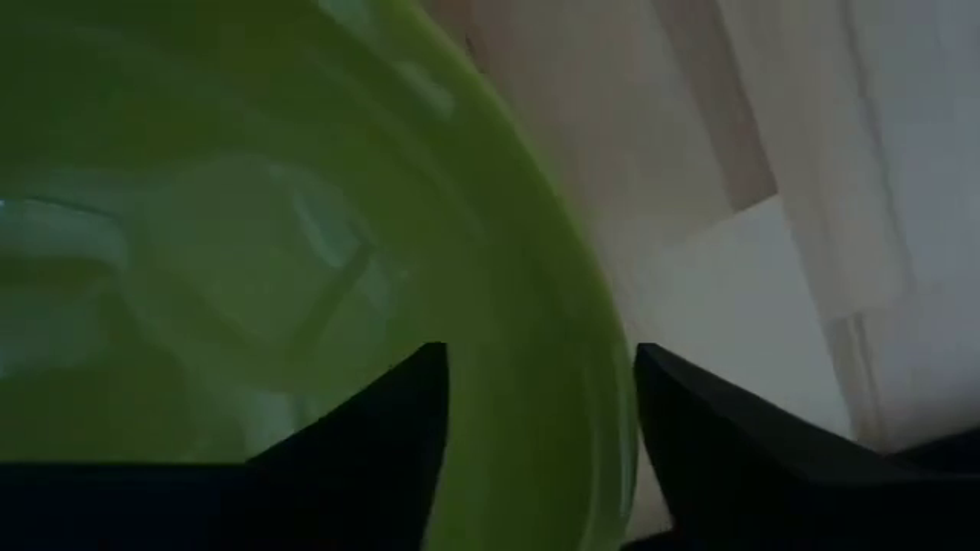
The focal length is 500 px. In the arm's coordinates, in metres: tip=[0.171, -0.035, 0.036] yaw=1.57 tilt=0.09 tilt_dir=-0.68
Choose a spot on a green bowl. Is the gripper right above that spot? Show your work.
Green bowl: pixel (284, 215)
Spot straight below the gripper: (535, 297)
Offset right in the picture ≈ -0.071 m
Offset up in the picture ≈ 0.021 m
Picture right, in the arm's axes = (cos(yaw), sin(yaw)) = (cos(1.57), sin(1.57)) = (0.001, 1.000)
Picture up, in the arm's axes = (-sin(yaw), cos(yaw)) = (-1.000, 0.001)
Move = offset right · picture right + offset up · picture up = -0.071 · (0.001, 1.000) + 0.021 · (-1.000, 0.001) = (-0.021, -0.071) m
Goal = tip + move = (0.171, -0.035) + (-0.021, -0.071) = (0.150, -0.106) m
Length of the move = √((-0.021)² + (-0.071)²) = 0.074 m
Lined up (within 0.02 m)? 0.074 ≥ 0.02, so no
